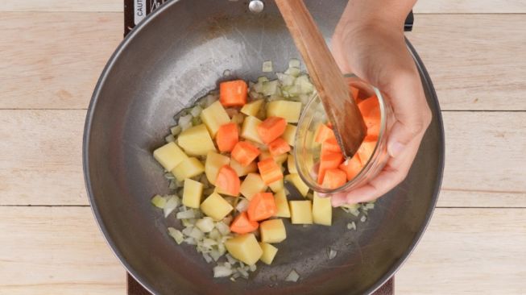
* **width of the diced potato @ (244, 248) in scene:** 2.2 cm.
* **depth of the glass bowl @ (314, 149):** 64.6 cm.
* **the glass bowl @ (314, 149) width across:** 8.4 cm.
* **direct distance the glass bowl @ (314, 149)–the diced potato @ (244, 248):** 9.9 cm.
